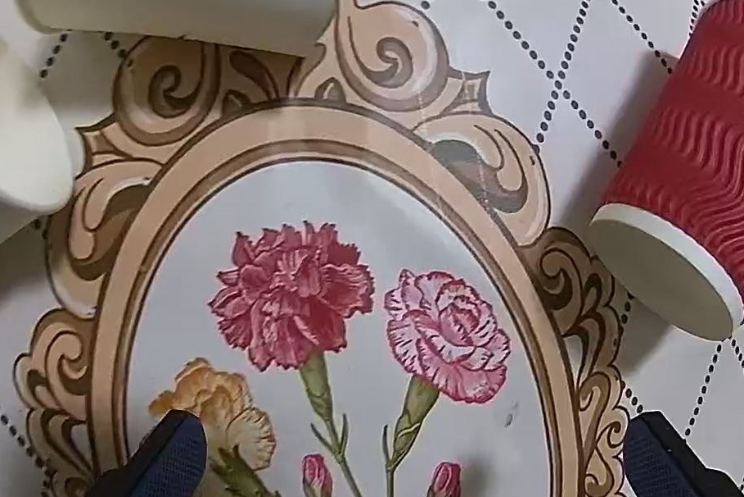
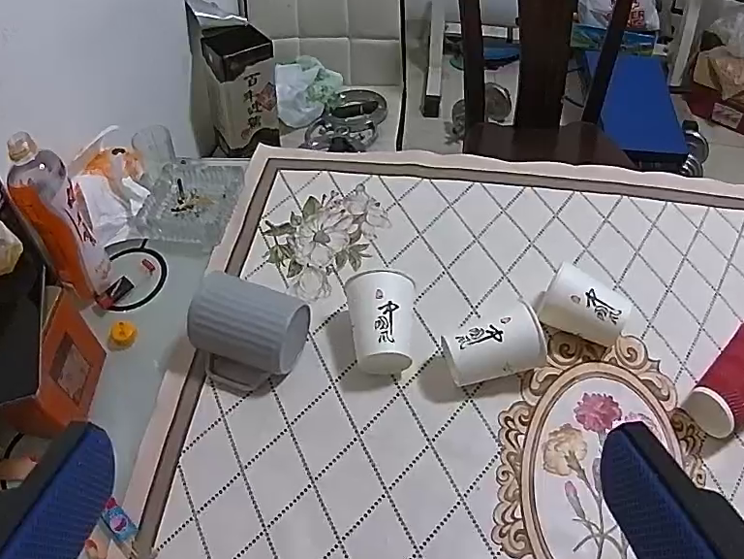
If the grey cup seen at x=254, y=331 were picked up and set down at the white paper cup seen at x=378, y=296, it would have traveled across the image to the right.
